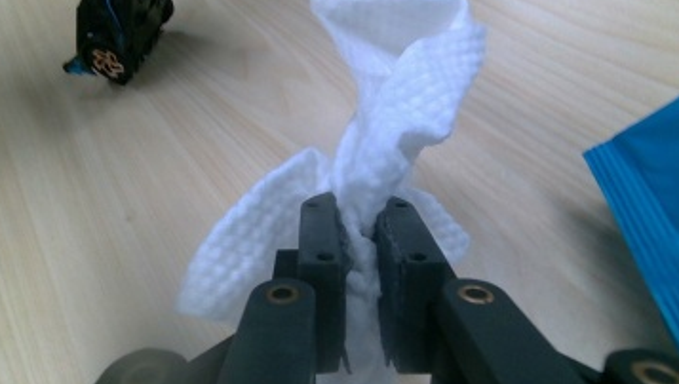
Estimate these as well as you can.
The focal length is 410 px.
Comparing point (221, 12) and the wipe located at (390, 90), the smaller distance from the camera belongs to the wipe located at (390, 90).
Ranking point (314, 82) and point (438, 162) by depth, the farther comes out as point (314, 82).
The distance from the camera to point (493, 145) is 17.1 centimetres.
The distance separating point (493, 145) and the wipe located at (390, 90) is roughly 8.6 centimetres.
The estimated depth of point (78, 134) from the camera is 22.5 centimetres.
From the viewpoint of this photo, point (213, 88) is 22.5 centimetres away.
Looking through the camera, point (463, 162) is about 17.0 centimetres away.
